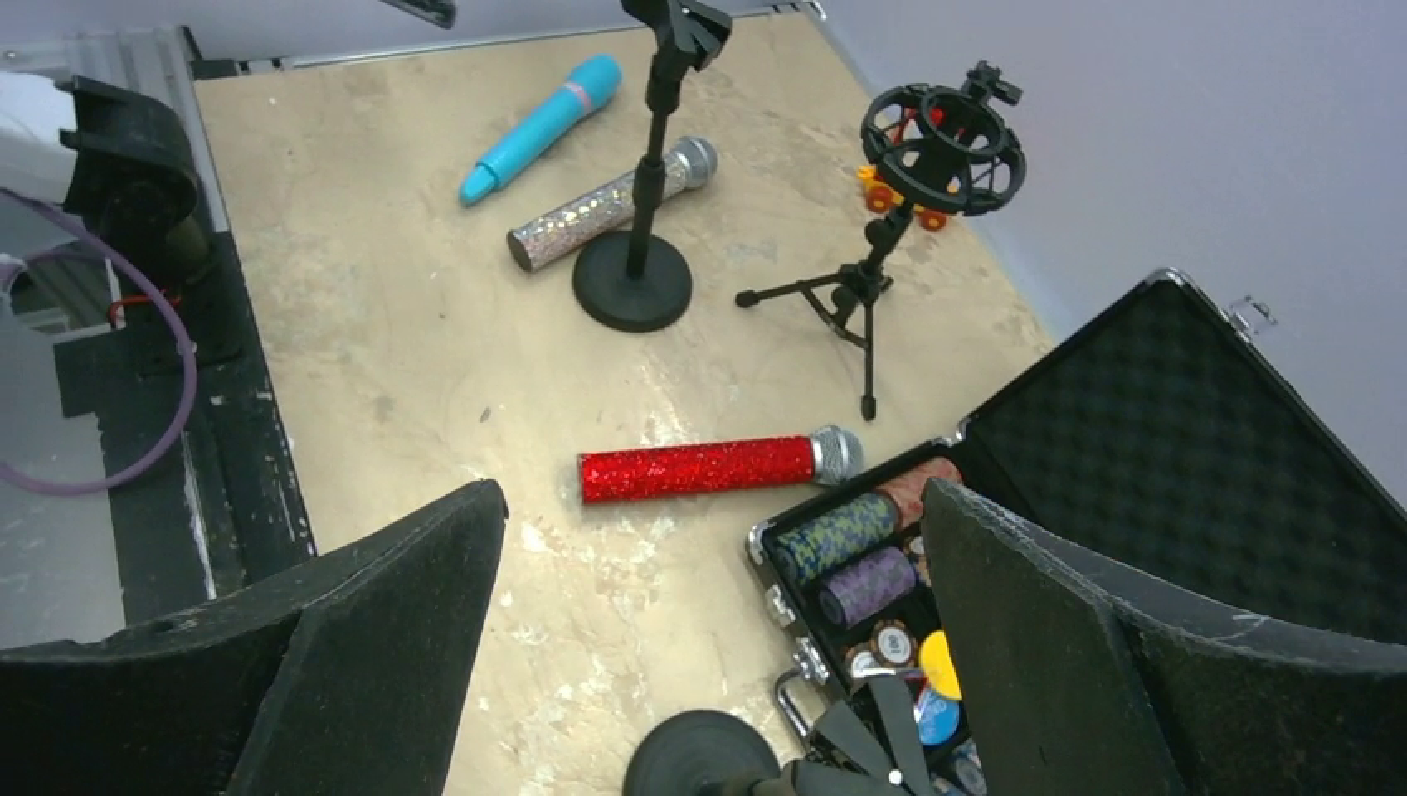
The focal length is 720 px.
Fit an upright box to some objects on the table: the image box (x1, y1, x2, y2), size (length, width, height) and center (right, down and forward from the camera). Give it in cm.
- red glitter microphone: [579, 426, 863, 504], [21.9, 3.9, 4.8], [1.4, 6.0, 56.9] cm

